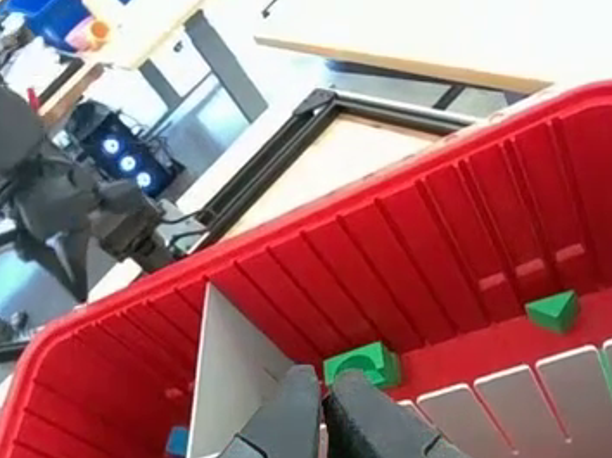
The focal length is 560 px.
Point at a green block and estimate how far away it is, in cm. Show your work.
Position in the image: (554, 310)
Opposite edges: (533, 321), (577, 308)
Span in pixels = √((577 - 533)² + (321 - 308)²) = 46 px
True span ≈ 3.1 cm
Depth = focal length · true span / span in pixels = 560 · 3.1 / 46 = 37.7 cm
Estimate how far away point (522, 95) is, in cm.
67.9
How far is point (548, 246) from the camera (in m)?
0.383
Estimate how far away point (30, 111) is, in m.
0.456
